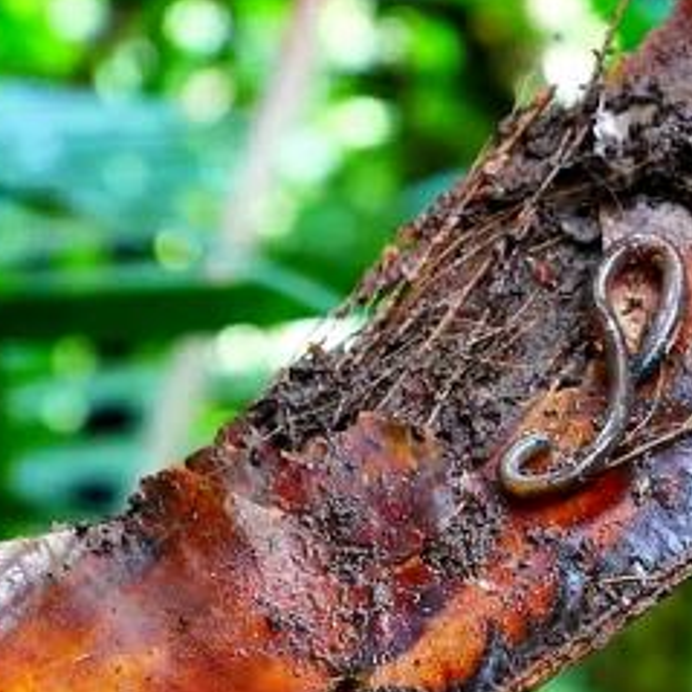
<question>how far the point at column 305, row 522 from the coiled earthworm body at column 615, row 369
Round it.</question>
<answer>approximately 0.05 m</answer>
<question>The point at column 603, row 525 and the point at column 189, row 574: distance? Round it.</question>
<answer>approximately 0.06 m</answer>
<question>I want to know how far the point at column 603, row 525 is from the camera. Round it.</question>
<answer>approximately 0.48 m</answer>
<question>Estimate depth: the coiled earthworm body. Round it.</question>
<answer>approximately 0.49 m</answer>
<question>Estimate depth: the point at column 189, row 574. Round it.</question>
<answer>approximately 0.47 m</answer>
